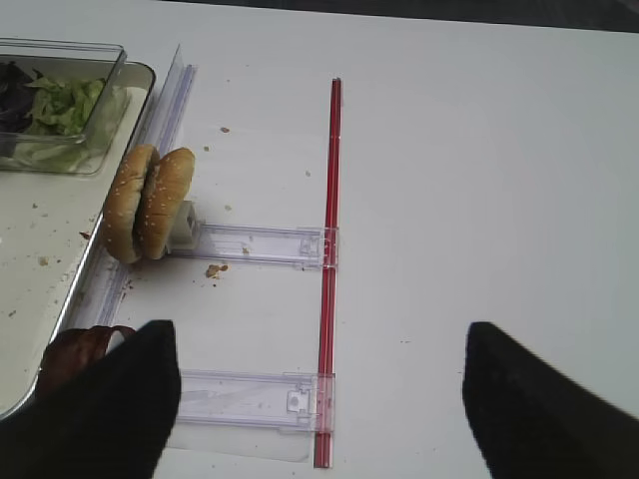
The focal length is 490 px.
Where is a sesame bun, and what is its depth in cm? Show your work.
Pixel: (167, 185)
Edge pixels: (144, 255), (179, 149)
Size in the image = √((179 − 144)² + (255 − 149)²) = 112 px
Actual size ≈ 8.1 cm
Depth = focal length × actual size / size in the image = 490 × 8.1 / 112 = 35.4 cm
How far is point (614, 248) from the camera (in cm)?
42.7
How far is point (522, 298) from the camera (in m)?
0.393
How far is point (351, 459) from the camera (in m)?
0.316
